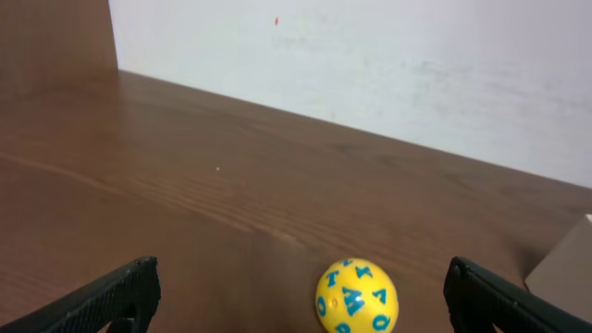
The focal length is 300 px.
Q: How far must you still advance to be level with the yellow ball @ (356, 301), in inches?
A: 3.1 inches in the pointing direction.
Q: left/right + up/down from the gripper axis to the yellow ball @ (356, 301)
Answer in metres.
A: To line the gripper up with the yellow ball @ (356, 301) in its own frame, it should move 0.042 metres right and 0.106 metres down.
